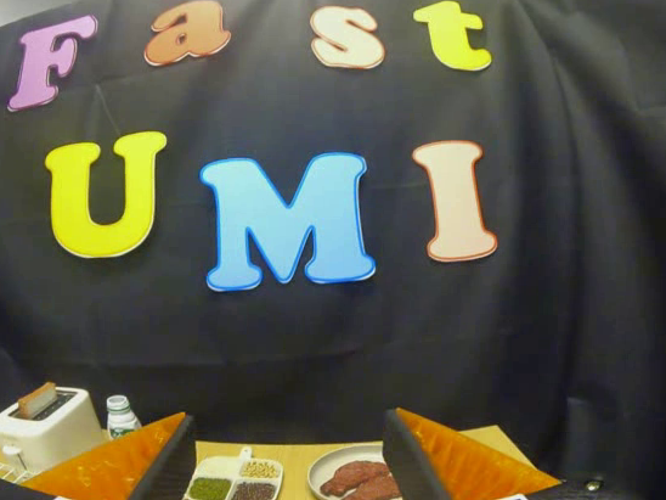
For this image, is the white toaster less than 20 centimetres away from the camera? Yes or no?
no
Find a small bottle and give the pixel.
column 122, row 415
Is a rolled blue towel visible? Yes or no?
no
